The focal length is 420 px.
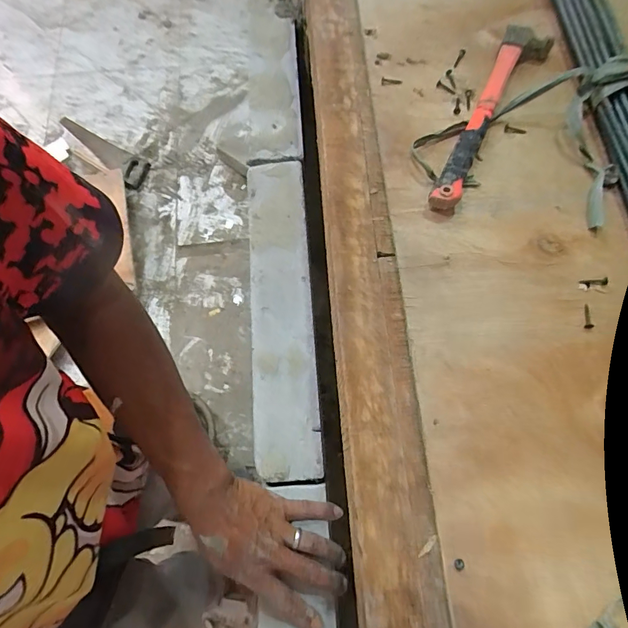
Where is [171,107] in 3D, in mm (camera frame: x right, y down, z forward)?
(-517, -749, 1523)

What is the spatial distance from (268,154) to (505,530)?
1.662 feet

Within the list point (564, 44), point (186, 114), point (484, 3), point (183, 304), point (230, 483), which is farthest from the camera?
point (186, 114)

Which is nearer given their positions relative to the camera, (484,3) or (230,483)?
(230,483)

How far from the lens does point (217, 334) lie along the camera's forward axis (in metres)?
1.31

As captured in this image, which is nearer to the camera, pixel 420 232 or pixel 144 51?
pixel 420 232

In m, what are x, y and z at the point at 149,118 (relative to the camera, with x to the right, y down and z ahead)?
(-0.590, -0.701, 1.506)

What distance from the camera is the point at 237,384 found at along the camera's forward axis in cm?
125.5

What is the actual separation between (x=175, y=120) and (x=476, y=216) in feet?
4.65

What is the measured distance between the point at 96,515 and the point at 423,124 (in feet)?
1.59

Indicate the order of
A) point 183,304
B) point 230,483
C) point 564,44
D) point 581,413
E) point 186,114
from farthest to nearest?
point 186,114
point 183,304
point 564,44
point 230,483
point 581,413

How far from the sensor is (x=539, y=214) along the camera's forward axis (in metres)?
0.42

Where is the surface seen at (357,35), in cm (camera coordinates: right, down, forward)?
(5.3, -33.7, 50.8)

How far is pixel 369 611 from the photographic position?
317 millimetres

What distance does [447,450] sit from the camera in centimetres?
35.1

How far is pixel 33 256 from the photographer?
0.885 feet

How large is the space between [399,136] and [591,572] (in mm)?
421

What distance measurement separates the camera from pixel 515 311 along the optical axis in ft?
1.27

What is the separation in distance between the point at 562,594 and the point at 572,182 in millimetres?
372

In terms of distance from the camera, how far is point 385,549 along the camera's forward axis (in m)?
0.33

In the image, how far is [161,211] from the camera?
56.18 inches

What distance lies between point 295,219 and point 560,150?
30.7 centimetres
